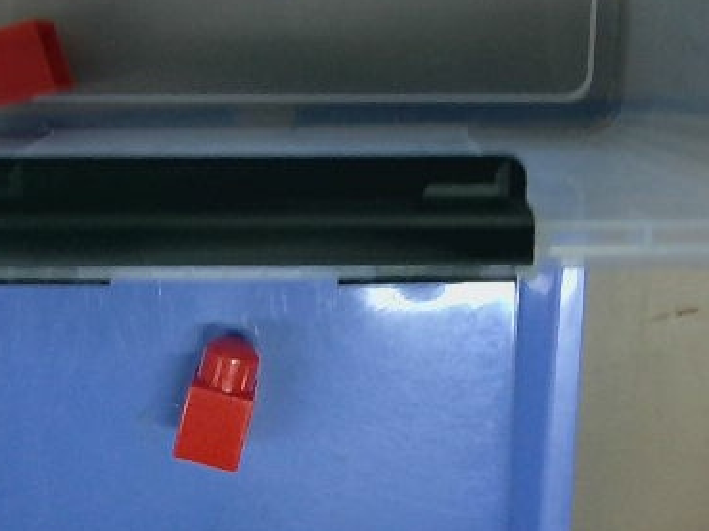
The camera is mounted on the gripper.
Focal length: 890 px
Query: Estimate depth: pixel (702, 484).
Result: Looks like 46.5 centimeters.
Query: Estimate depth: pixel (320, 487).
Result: Looks like 45.6 centimeters.
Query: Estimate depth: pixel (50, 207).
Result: Looks like 25.1 centimeters.
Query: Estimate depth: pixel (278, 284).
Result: Looks like 43.1 centimeters.
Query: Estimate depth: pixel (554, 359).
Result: Looks like 42.4 centimeters.
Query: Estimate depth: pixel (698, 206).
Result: Looks like 27.1 centimeters.
